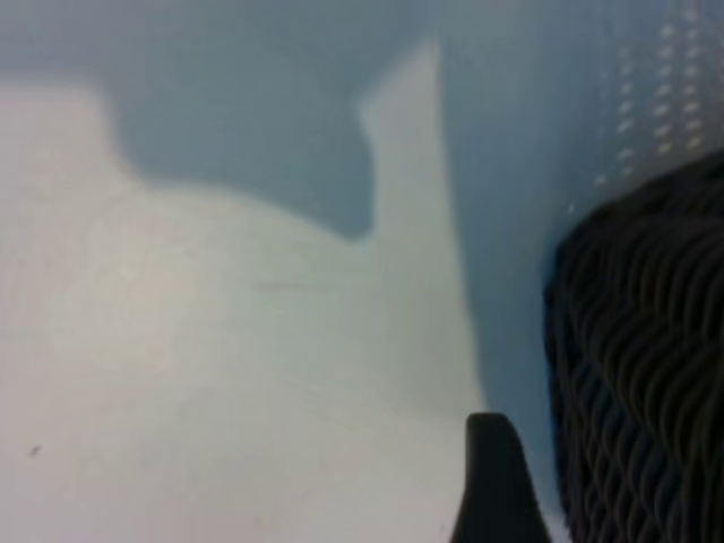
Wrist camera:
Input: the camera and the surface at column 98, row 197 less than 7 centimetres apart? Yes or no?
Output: no
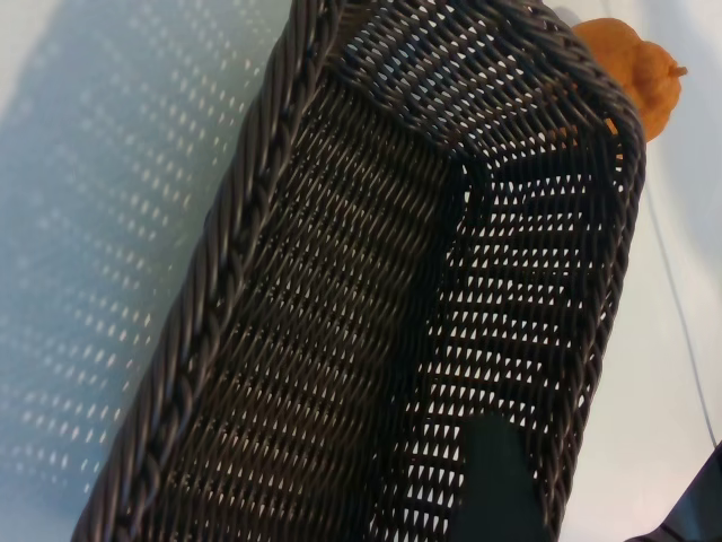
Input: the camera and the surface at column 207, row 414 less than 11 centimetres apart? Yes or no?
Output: no
